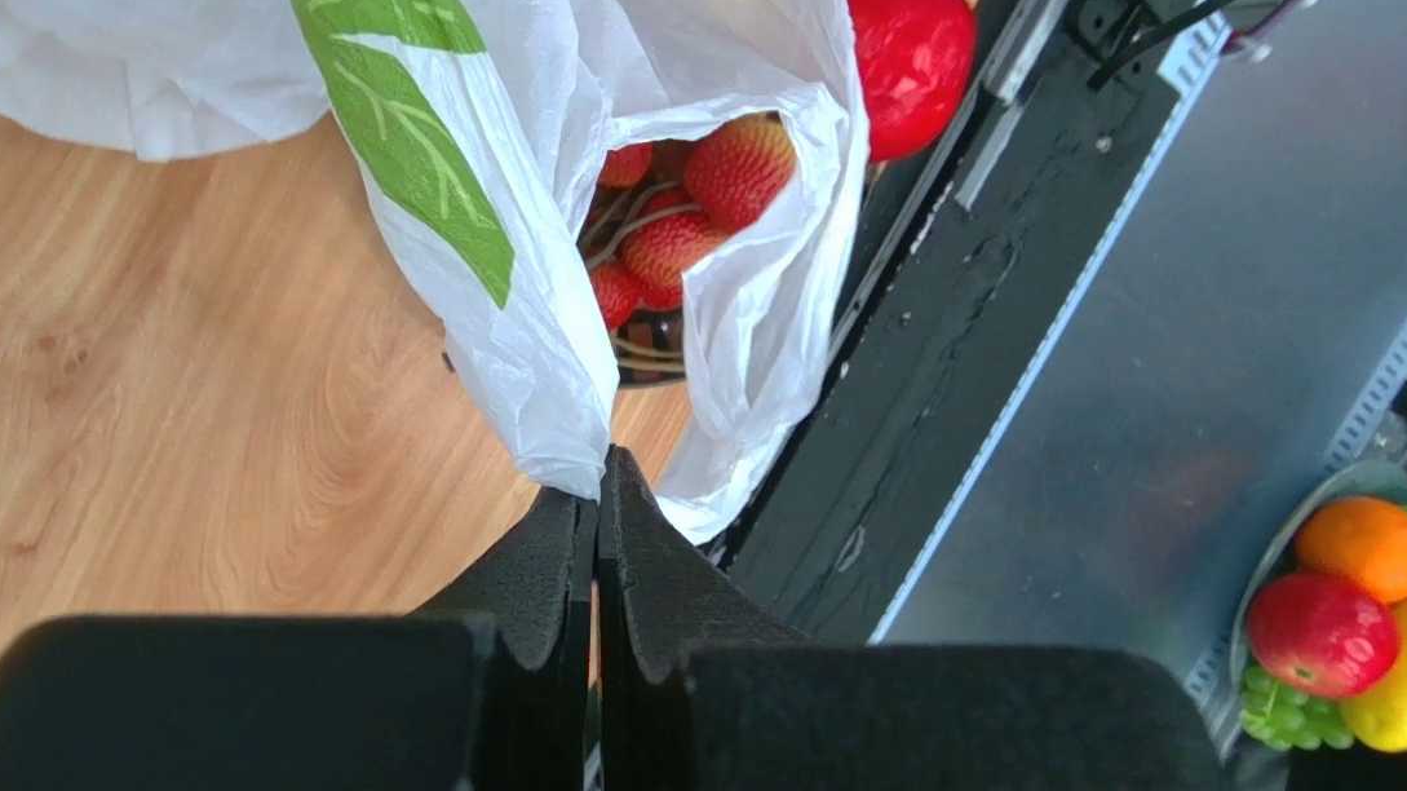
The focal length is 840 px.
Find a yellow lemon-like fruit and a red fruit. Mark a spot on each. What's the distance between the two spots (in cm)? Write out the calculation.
Yellow lemon-like fruit: pixel (1368, 714), depth ≈ 57.2 cm
Red fruit: pixel (1322, 630), depth ≈ 55.9 cm
Offset across the image ≈ 7.5 cm
Depth offset = 57.2 - 55.9 = 1.3 cm
Distance = sqrt(offset across the image^2 + depth offset^2) = sqrt(7.5^2 + 1.3^2) = 7.6 cm
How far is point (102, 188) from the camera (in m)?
0.284
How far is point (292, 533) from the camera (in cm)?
34.2
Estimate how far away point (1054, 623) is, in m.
0.561
